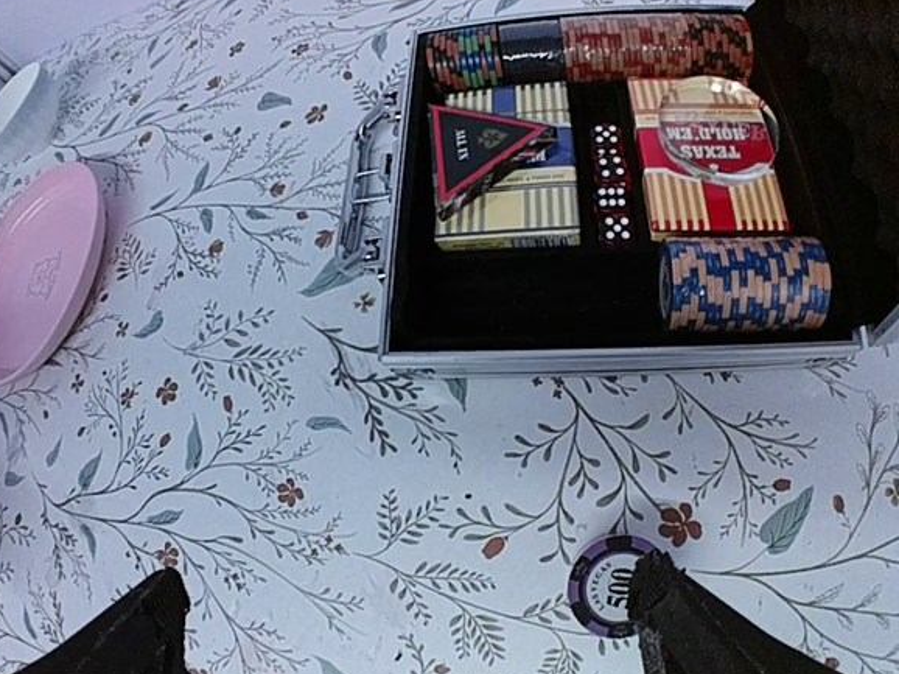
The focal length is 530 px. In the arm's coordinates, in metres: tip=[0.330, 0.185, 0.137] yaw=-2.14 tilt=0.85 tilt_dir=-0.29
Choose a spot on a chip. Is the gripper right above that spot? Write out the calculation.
Chip: pixel (604, 572)
Where the gripper would land: (504, 559)
Gap right in the picture ≈ 0.041 m
Gap up in the picture ≈ -0.006 m
Picture right, in the arm's axes = (cos(yaw), sin(yaw)) = (cos(-2.14), sin(-2.14)) = (-0.539, -0.842)
Picture up, in the arm's axes = (-sin(yaw), cos(yaw)) = (0.842, -0.539)
Move = gap right · picture right + gap up · picture up = 0.041 · (-0.539, -0.842) + (-0.006) · (0.842, -0.539) = (-0.027, -0.031) m
Target = tip + move = (0.330, 0.185) + (-0.027, -0.031) = (0.303, 0.154) m
Distance to move = √((-0.027)² + (-0.031)²) = 0.041 m
Lined up (within 0.02 m)? 0.041 ≥ 0.02, so no
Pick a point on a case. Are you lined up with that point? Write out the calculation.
Case: pixel (573, 310)
Where the gripper would land: (504, 559)
Gap right in the picture ≈ 0.039 m
Gap up in the picture ≈ 0.104 m
Picture right, in the arm's axes = (cos(yaw), sin(yaw)) = (cos(-2.14), sin(-2.14)) = (-0.539, -0.842)
Picture up, in the arm's axes = (-sin(yaw), cos(yaw)) = (0.842, -0.539)
Move = gap right · picture right + gap up · picture up = 0.039 · (-0.539, -0.842) + 0.104 · (0.842, -0.539) = (0.067, -0.089) m
Target = tip + move = (0.330, 0.185) + (0.067, -0.089) = (0.397, 0.096) m
Distance to move = √(0.067² + (-0.089)²) = 0.111 m
Lined up (within 0.02 m)? 0.111 ≥ 0.02, so no
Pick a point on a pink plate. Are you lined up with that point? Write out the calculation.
Pink plate: pixel (36, 271)
Where the gripper would land: (504, 559)
Gap right in the picture ≈ -0.367 m
Gap up in the picture ≈ 0.206 m
Picture right, in the arm's axes = (cos(yaw), sin(yaw)) = (cos(-2.14), sin(-2.14)) = (-0.539, -0.842)
Picture up, in the arm's axes = (-sin(yaw), cos(yaw)) = (0.842, -0.539)
Move = gap right · picture right + gap up · picture up = -0.367 · (-0.539, -0.842) + 0.206 · (0.842, -0.539) = (0.371, 0.198) m
Target = tip + move = (0.330, 0.185) + (0.371, 0.198) = (0.701, 0.383) m
Distance to move = √(0.371² + 0.198²) = 0.421 m
Lined up (within 0.02 m)? 0.421 ≥ 0.02, so no
